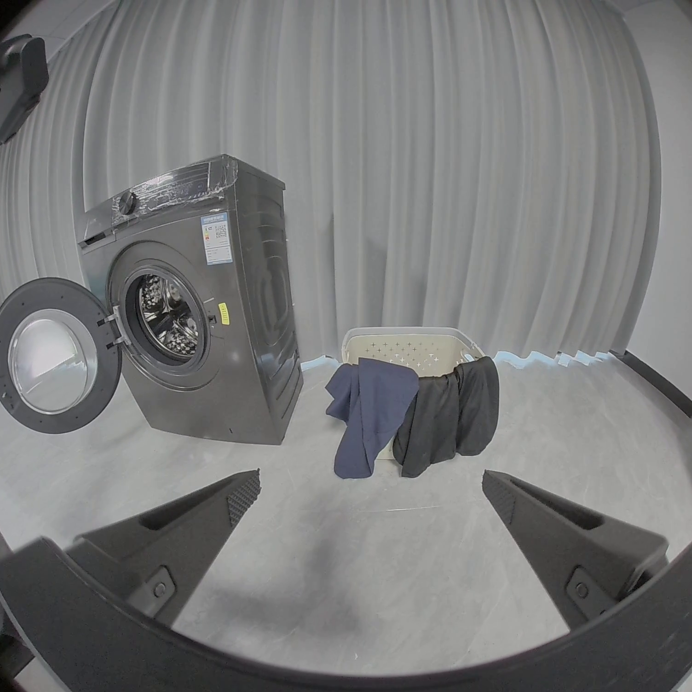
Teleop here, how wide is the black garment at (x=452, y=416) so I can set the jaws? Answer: 11.2 inches
